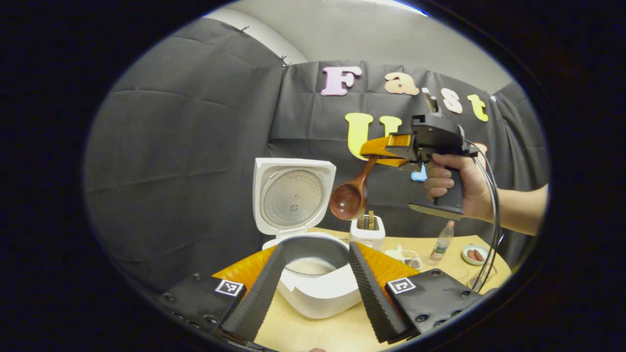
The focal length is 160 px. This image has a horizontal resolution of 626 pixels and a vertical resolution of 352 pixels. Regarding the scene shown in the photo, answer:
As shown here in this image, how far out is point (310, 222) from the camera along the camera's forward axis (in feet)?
1.792

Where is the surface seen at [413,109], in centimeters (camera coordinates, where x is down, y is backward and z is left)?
(-52.0, -79.4, -66.8)

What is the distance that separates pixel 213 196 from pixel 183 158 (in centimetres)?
29.1

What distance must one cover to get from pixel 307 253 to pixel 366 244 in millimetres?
218

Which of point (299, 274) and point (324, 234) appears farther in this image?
point (324, 234)

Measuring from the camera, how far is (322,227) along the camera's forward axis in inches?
39.07

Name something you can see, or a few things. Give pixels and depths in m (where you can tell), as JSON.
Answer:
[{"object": "small round dish", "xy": [473, 254]}, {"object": "clear plastic bottle", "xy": [443, 241]}, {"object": "pale wooden bench", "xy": [313, 332]}, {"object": "white toaster", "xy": [366, 232], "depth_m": 0.533}, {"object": "glossy dark brown wooden spoon", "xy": [349, 198]}, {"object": "dark inner pot", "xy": [315, 252], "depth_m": 0.496}]

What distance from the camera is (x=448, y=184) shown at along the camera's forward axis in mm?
159

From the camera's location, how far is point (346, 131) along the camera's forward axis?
94.0cm

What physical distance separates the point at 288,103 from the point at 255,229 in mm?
1078

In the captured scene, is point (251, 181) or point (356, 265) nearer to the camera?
point (356, 265)

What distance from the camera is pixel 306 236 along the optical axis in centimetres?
50.1

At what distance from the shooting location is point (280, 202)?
443 mm

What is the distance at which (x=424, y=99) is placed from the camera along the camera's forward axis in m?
0.751

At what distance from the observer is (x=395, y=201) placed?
862 mm

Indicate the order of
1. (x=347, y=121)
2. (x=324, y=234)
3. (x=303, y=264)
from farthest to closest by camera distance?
(x=347, y=121)
(x=324, y=234)
(x=303, y=264)

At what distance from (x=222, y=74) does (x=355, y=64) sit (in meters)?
0.976

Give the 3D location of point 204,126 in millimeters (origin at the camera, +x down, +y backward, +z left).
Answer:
(-294, -606, 555)
